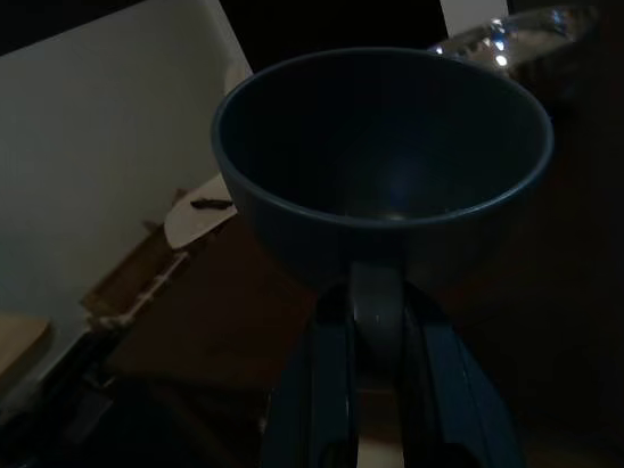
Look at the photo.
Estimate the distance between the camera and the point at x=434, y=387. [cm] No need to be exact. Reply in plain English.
7 cm from the camera.
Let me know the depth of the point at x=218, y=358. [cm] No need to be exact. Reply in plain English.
Depth: 33 cm.
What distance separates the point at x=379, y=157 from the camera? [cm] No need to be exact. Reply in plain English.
About 18 cm.
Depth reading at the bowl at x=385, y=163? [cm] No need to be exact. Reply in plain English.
The bowl at x=385, y=163 sits about 18 cm away.
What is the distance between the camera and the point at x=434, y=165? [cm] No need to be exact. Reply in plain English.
It's about 17 cm away.
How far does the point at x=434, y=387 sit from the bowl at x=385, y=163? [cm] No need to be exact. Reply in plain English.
Approximately 12 cm.
